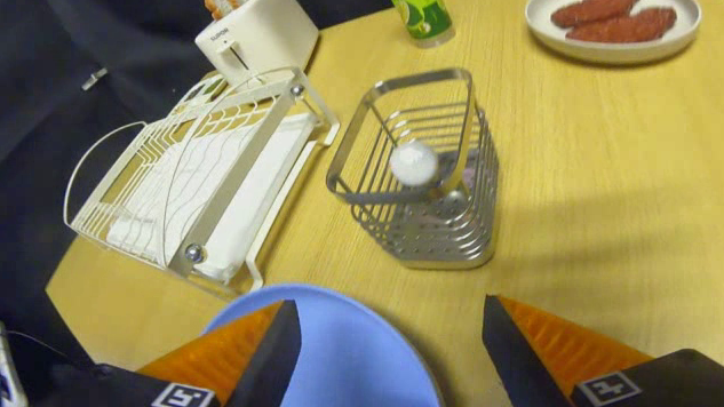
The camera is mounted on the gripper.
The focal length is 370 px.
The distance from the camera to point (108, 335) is 37.2 centimeters.
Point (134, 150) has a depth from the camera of 56.1 centimeters.
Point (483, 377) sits 17.8 centimeters from the camera.
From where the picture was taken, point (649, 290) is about 15.4 centimeters away.
